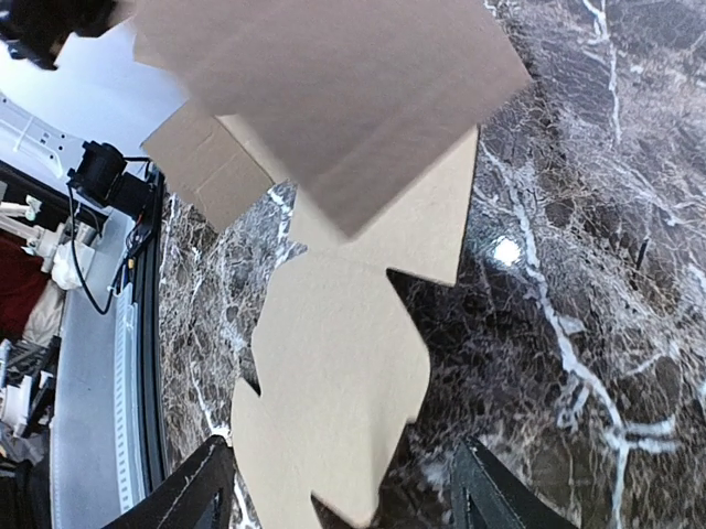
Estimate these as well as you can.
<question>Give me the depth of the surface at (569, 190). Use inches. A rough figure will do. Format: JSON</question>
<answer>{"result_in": 7}</answer>
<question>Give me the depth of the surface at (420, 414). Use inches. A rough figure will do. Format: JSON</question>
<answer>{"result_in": 7}</answer>
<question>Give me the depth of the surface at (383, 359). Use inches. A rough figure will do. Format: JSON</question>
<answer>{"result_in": 8}</answer>
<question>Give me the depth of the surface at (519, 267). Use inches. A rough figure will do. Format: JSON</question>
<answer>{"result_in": 7}</answer>
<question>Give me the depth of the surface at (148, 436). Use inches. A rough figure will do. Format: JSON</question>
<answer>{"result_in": 13}</answer>
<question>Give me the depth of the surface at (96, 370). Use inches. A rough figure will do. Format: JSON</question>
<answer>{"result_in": 19}</answer>
